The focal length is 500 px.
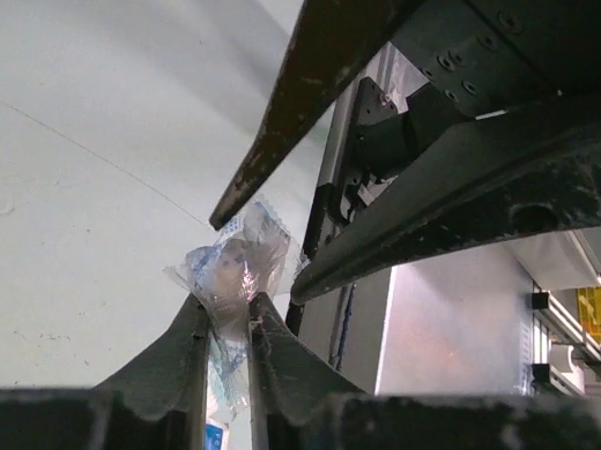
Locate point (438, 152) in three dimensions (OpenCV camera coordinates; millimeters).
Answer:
(36, -19, 138)

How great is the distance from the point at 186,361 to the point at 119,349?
25.9 cm

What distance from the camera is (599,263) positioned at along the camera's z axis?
0.789 meters

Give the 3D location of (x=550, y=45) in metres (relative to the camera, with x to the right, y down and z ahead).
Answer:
(0.047, -0.035, 0.103)

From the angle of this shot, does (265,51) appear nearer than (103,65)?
No

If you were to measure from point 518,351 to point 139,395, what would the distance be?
2.662 ft

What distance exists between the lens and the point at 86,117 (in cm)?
33.7

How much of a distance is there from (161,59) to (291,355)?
0.363m

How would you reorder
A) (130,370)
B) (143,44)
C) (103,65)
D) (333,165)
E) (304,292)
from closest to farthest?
(130,370)
(304,292)
(103,65)
(143,44)
(333,165)

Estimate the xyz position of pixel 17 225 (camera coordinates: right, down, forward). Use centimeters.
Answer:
(-17.5, 0.0, 28.7)

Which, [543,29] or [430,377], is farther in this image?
[430,377]

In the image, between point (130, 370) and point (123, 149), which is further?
point (123, 149)

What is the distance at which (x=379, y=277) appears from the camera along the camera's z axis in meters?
0.554

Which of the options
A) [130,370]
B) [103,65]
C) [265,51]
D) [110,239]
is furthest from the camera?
[265,51]

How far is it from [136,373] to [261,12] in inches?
19.24

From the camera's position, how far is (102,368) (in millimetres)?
308

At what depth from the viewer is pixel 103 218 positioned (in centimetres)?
33.1

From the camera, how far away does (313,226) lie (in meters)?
0.500

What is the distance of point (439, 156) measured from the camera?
0.135m

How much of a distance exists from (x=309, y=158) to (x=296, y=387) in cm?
44.7

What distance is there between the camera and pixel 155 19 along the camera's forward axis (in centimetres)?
40.2

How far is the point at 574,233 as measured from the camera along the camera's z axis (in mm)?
765

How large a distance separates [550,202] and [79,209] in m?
0.291
